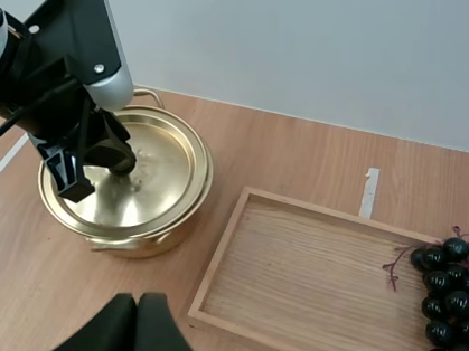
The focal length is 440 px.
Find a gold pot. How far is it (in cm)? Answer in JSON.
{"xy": [138, 212], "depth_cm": 41.1}
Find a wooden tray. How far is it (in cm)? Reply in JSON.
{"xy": [294, 285], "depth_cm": 41.7}
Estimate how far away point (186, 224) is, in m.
0.449
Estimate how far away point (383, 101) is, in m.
0.500
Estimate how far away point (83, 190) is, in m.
0.315
